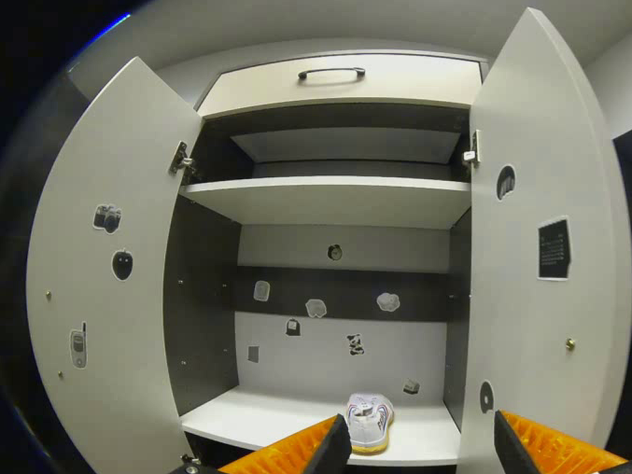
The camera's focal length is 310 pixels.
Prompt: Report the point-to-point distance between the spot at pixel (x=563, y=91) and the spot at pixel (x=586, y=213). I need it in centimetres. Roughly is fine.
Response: Roughly 10 centimetres

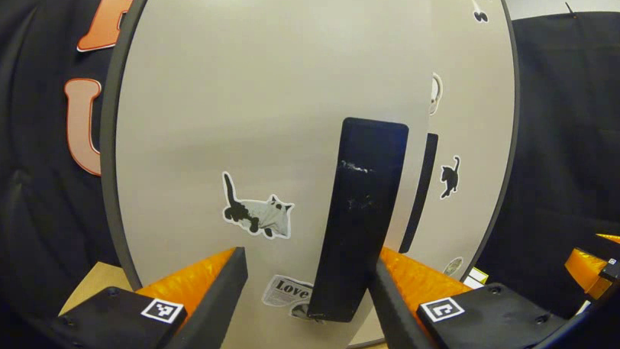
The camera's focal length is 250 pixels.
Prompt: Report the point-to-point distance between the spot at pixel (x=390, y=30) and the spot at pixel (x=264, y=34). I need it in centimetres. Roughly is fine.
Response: Roughly 8 centimetres

